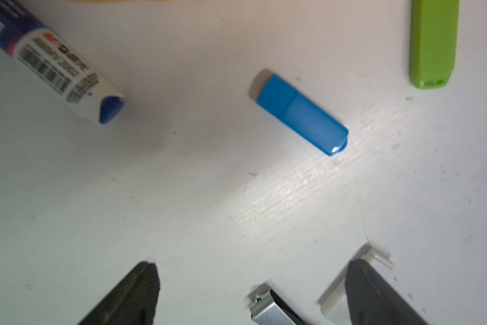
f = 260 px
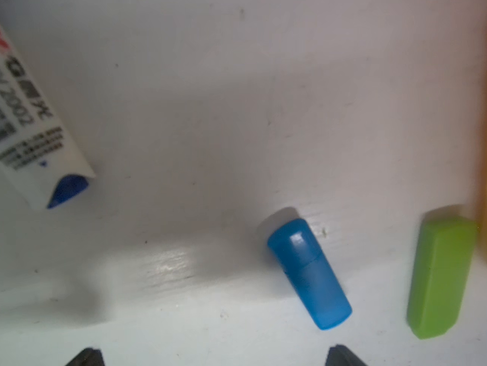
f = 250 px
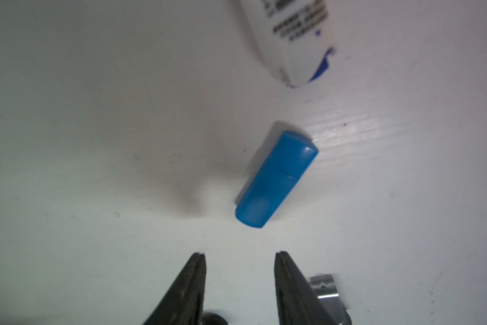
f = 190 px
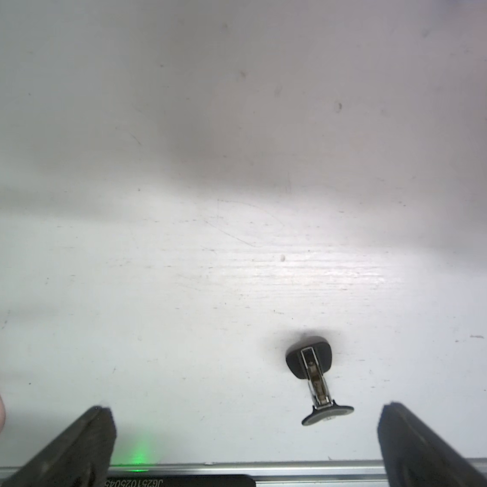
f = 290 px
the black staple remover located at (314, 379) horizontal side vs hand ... Right.
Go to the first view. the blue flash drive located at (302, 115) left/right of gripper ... Right.
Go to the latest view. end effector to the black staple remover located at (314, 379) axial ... 2.8 inches.
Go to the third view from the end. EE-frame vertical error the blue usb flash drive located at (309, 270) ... Up 1.0 inches.
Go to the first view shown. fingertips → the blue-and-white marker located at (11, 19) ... 5.5 inches.
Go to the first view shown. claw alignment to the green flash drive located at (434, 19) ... Right 3.3 inches, up 3.0 inches.
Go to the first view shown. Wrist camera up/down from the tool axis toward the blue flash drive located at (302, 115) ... Up.
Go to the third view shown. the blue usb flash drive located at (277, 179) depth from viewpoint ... 3.4 inches.
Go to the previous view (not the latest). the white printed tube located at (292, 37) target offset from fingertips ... Right 0.5 inches, up 3.6 inches, back 0.3 inches.
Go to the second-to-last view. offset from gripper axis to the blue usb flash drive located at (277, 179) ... Right 0.6 inches, up 1.6 inches.
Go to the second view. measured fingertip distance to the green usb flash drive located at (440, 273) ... 3.8 inches.
